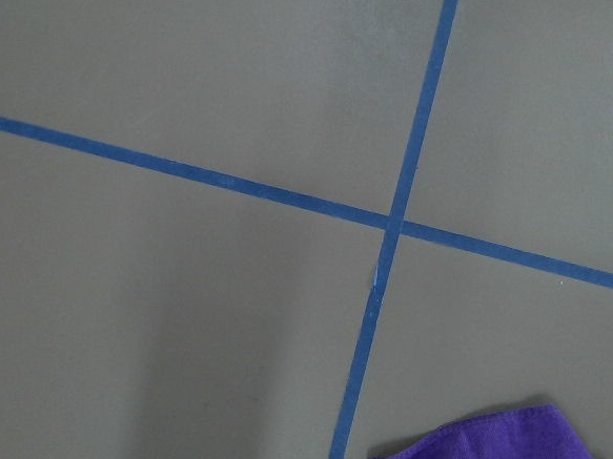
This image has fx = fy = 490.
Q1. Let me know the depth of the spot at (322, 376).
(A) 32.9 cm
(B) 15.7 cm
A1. A

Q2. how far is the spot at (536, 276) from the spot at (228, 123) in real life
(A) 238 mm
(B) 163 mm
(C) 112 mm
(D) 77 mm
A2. A

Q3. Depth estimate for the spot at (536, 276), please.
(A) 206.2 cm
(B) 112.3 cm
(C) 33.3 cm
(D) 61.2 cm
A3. C

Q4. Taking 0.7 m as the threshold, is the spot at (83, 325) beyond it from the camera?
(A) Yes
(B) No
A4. B

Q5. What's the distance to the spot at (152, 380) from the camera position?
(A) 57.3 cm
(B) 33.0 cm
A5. B

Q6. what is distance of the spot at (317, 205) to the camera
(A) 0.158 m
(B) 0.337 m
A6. B

